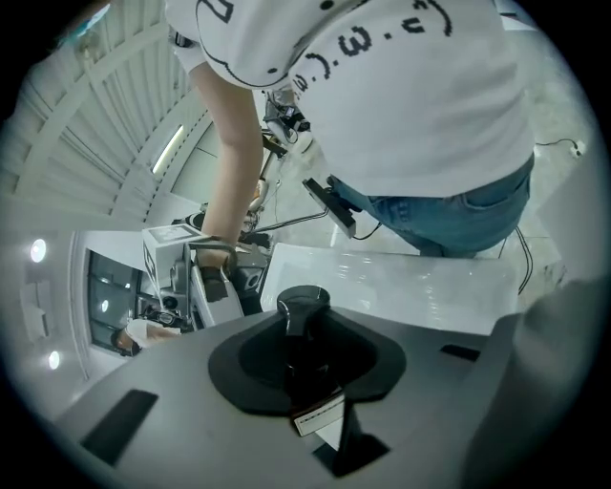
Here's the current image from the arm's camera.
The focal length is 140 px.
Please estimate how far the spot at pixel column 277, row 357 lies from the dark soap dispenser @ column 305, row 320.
about 0.1 feet
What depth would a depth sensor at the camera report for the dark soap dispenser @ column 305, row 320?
about 0.3 feet
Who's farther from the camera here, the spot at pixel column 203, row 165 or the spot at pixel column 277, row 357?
the spot at pixel column 203, row 165
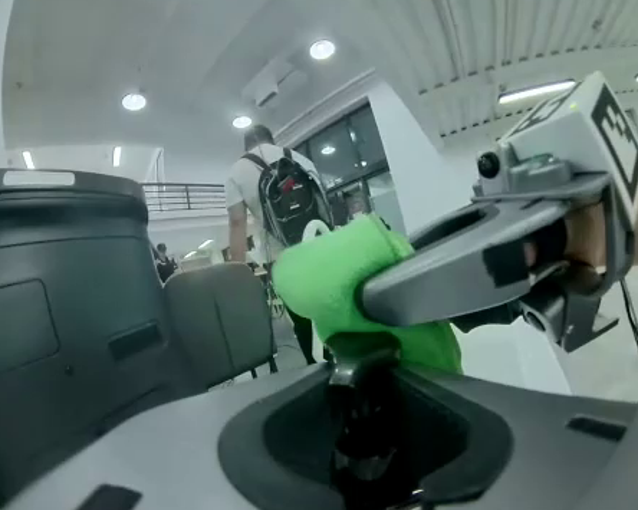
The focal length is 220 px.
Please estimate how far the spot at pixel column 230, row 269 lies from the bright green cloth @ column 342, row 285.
about 2.3 feet
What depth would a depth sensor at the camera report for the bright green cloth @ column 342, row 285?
about 0.3 feet
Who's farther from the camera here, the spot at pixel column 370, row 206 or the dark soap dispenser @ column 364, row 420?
the spot at pixel column 370, row 206
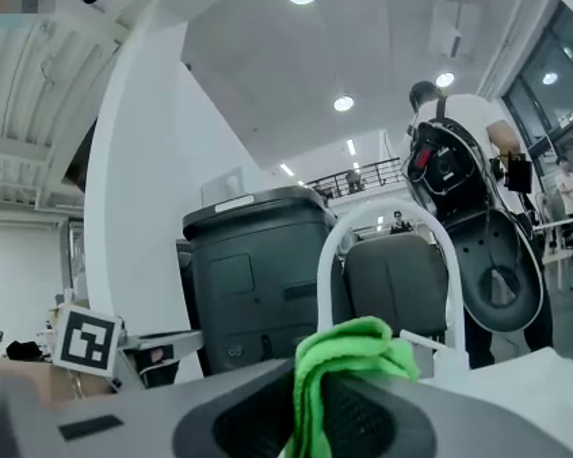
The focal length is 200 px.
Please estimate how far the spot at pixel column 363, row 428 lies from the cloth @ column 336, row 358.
about 0.1 feet
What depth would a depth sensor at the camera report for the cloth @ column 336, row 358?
about 0.3 feet
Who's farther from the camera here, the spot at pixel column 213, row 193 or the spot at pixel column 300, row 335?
the spot at pixel column 213, row 193
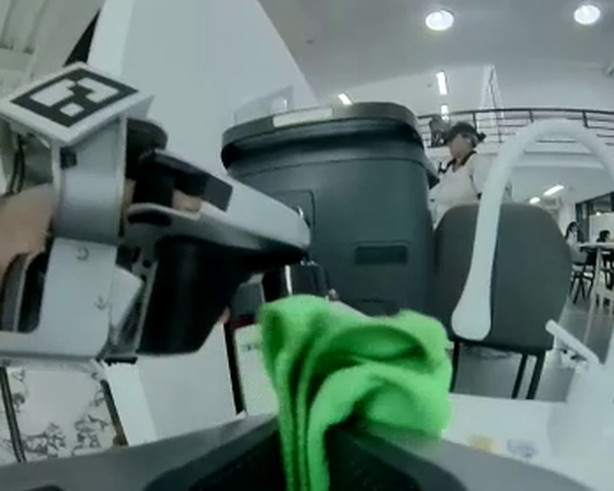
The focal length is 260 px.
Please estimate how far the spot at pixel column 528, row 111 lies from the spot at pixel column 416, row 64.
about 7.7 feet
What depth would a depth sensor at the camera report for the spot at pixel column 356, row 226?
about 1.9 feet
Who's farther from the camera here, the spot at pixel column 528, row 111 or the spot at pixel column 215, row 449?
the spot at pixel column 528, row 111
